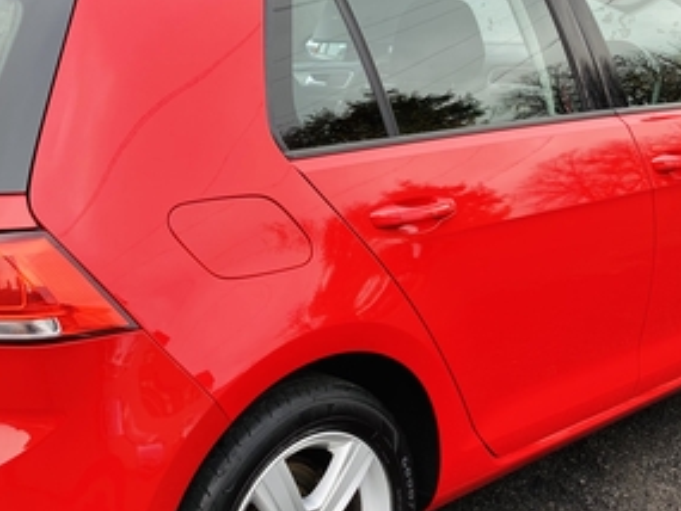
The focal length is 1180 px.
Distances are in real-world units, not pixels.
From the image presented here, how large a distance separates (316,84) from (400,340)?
0.55m

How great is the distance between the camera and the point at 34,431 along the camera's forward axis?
1.94 metres

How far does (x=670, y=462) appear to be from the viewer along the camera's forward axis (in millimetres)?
3641

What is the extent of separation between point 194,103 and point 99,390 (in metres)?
0.57

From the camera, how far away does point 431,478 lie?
8.84 ft

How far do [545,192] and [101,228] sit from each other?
1198 mm

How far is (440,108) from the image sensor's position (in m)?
2.65

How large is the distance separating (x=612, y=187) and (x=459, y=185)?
22.0 inches

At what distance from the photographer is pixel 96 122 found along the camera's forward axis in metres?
2.02

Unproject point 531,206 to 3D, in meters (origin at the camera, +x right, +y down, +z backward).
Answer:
(0.43, -0.11, -2.74)

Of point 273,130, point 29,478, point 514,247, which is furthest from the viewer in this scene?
point 514,247

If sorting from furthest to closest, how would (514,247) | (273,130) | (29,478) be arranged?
(514,247) > (273,130) > (29,478)

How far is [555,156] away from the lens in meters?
2.83

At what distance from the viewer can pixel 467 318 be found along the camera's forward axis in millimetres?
2607

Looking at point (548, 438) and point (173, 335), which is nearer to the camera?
point (173, 335)

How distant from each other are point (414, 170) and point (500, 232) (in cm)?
29

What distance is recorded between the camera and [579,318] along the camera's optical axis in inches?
115

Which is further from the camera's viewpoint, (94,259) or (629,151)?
(629,151)

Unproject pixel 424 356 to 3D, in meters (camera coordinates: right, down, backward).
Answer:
(0.18, 0.22, -2.52)

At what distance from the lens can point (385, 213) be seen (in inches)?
94.7

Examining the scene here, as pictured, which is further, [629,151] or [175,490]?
[629,151]

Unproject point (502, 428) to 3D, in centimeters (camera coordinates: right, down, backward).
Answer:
(38, 41, -281)

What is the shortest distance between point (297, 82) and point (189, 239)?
0.46 meters
